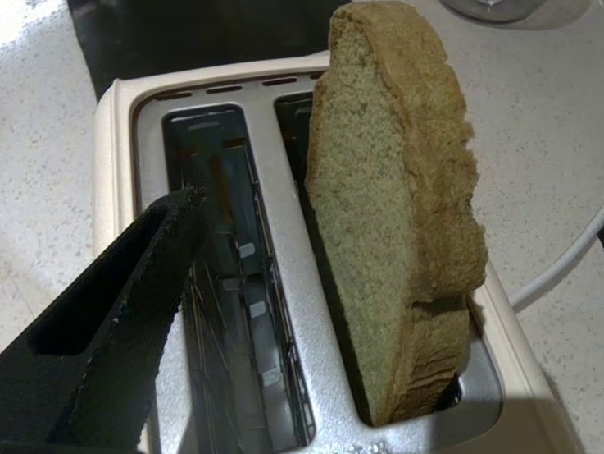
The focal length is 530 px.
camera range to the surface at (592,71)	0.485m
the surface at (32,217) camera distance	0.387m
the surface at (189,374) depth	0.153m
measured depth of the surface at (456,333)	0.122m
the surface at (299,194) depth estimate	0.196m
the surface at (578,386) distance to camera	0.313m
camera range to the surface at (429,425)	0.140m
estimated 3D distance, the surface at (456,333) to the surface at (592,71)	0.468m
